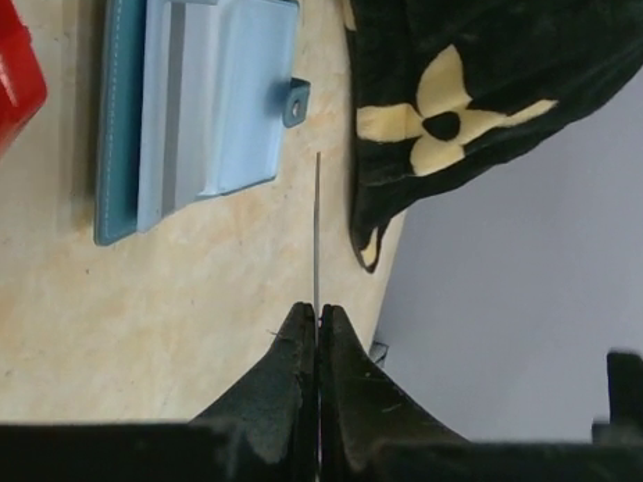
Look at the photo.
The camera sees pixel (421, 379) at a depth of 32 inches.
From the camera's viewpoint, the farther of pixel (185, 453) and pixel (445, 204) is pixel (445, 204).
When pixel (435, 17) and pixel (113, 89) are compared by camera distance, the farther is pixel (435, 17).
